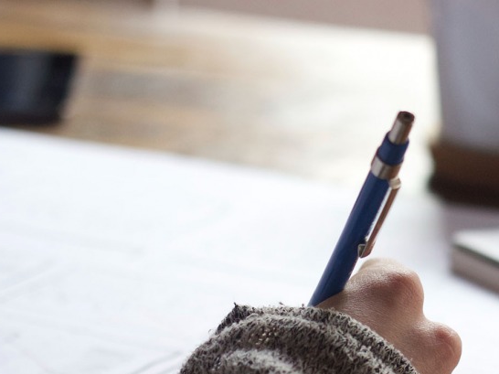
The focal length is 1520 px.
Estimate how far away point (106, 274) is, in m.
0.749
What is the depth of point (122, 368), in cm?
63.5
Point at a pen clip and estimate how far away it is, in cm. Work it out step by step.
Location: (379, 220)
Edge pixels: (362, 257), (398, 178)
Apparent size = sqrt((398 - 362)^2 + (257 - 178)^2) = 87 px
Actual size: about 3.1 cm
Depth = focal length * actual size / apparent size = 1520 * 3.1 / 87 = 54.2 cm
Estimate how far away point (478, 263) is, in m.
0.748
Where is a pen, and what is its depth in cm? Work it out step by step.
Location: (366, 209)
Edge pixels: (316, 304), (410, 113)
Apparent size = sqrt((410 - 316)^2 + (304 - 113)^2) = 213 px
Actual size: about 7.7 cm
Depth = focal length * actual size / apparent size = 1520 * 7.7 / 213 = 54.9 cm
